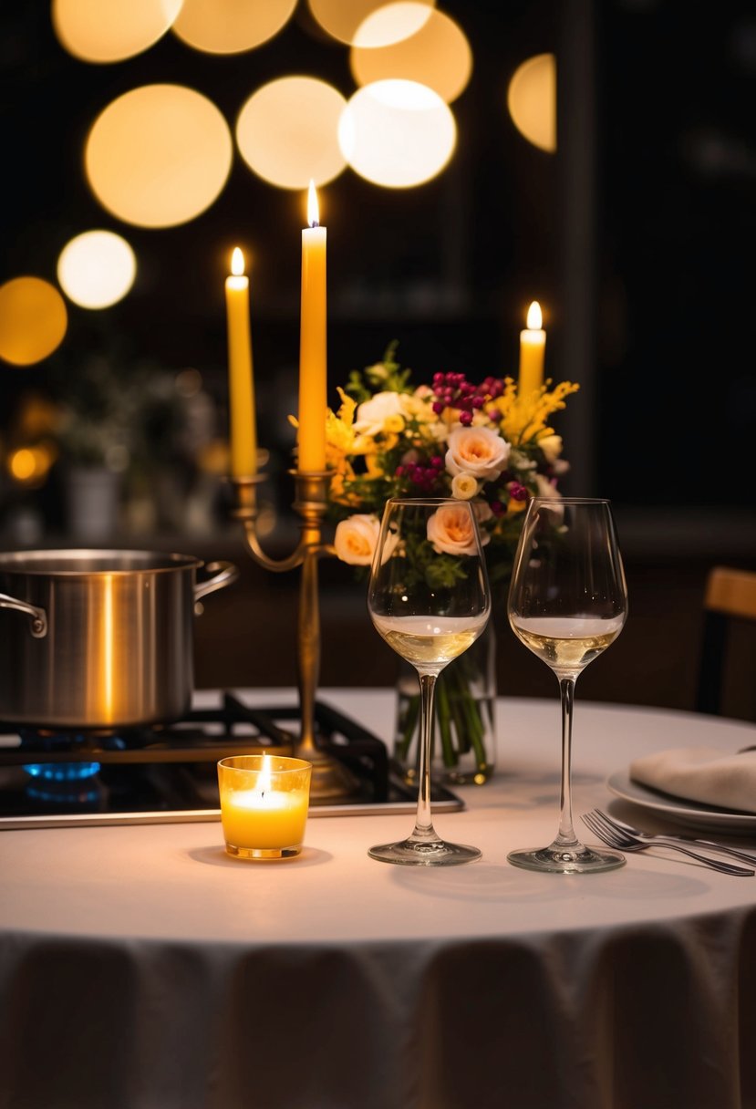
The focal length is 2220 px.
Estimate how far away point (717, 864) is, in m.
1.285
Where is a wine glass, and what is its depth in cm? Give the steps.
Pixel: (566, 633)
Endpoints: (566, 873), (570, 497)
Size in pixels = sqrt((570 - 566)**2 + (873 - 497)**2) = 376 px
Actual size ~ 21.7 cm
Distance from the camera = focal length * actual size / size in pixels = 2220 * 21.7 / 376 = 128.1 cm
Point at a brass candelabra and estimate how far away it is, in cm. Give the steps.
Pixel: (308, 612)
Endpoints: (293, 471), (328, 799)
Size in pixels = sqrt((328 - 293)**2 + (799 - 471)**2) = 330 px
Actual size ~ 22.0 cm
Distance from the camera = focal length * actual size / size in pixels = 2220 * 22.0 / 330 = 148.0 cm
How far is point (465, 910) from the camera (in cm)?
119.9
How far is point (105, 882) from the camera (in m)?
1.244
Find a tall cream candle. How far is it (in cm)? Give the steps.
Pixel: (313, 343)
Endpoints: (310, 471), (313, 183)
Size in pixels = sqrt((313 - 310)**2 + (471 - 183)**2) = 288 px
Actual size ~ 18.7 cm
Distance from the camera = focal length * actual size / size in pixels = 2220 * 18.7 / 288 = 144.1 cm
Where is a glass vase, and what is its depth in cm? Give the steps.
Pixel: (452, 718)
Endpoints: (433, 778), (489, 620)
Size in pixels = sqrt((489 - 433)**2 + (778 - 620)**2) = 168 px
Actual size ~ 11.4 cm
Distance from the camera = focal length * actual size / size in pixels = 2220 * 11.4 / 168 = 150.6 cm
